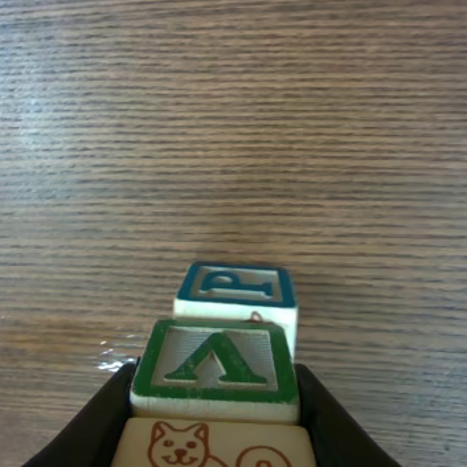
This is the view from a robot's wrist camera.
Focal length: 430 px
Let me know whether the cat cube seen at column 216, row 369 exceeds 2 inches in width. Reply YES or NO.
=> NO
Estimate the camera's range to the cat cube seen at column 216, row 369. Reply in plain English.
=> The depth of the cat cube seen at column 216, row 369 is 8.4 centimeters.
